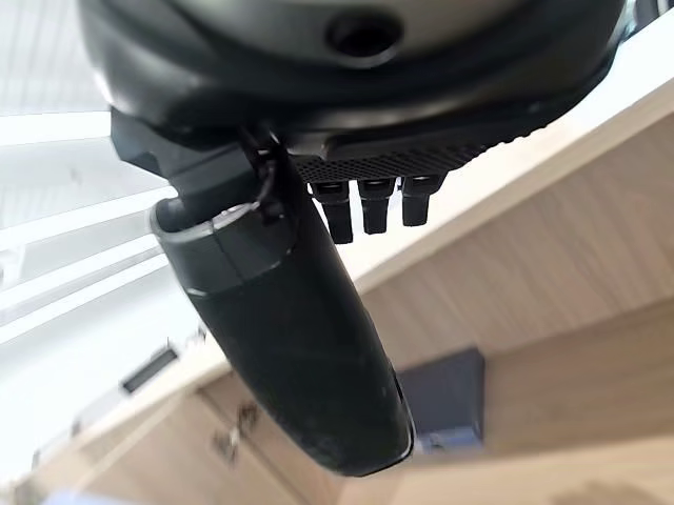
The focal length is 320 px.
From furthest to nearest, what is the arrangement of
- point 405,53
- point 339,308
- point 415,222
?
point 415,222, point 339,308, point 405,53

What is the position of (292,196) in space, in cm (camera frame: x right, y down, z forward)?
(-0.9, -1.3, 6.2)

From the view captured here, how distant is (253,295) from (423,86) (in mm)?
46

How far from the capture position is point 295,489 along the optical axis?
1.916ft

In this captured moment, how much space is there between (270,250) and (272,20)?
0.114 feet

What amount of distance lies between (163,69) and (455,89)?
41 millimetres

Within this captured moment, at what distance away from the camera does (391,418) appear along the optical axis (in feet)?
0.274

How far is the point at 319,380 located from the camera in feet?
0.237

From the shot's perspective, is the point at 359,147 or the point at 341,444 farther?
the point at 341,444

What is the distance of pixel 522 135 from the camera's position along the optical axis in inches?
2.38

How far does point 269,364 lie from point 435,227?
192mm

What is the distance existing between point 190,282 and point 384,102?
0.047m

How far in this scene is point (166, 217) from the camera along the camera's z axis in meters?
0.060

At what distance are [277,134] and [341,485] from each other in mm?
747

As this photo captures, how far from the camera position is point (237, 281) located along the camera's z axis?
0.061m

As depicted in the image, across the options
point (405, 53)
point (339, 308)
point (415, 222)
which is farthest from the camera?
point (415, 222)

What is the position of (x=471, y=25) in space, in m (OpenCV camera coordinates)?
(0.017, -0.030, 0.040)

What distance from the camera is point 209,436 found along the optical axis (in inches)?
21.22

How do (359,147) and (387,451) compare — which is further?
(387,451)

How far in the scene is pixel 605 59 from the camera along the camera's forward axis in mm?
48

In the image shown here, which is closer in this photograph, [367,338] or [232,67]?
[232,67]

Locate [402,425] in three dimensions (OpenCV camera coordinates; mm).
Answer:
(19, 46, 90)

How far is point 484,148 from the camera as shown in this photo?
2.60 inches
